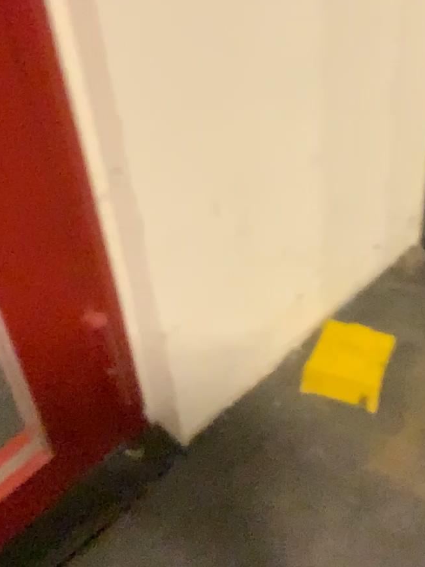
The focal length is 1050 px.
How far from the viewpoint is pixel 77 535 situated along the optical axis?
1.36 metres

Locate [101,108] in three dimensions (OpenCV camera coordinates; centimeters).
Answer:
(-10, -16, 95)

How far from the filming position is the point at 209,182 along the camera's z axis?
1.10m

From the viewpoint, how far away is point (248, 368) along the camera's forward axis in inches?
56.5

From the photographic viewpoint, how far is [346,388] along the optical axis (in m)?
1.42

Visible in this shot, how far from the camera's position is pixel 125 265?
1142 millimetres

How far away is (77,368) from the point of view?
4.05 feet

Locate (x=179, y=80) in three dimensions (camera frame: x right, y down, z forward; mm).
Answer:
(-31, -187, 964)

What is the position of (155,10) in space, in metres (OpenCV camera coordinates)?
(-0.05, -0.23, 0.89)

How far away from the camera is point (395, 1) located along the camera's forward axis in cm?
114

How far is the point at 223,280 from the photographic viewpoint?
4.09 feet

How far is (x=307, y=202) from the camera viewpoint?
1.27m
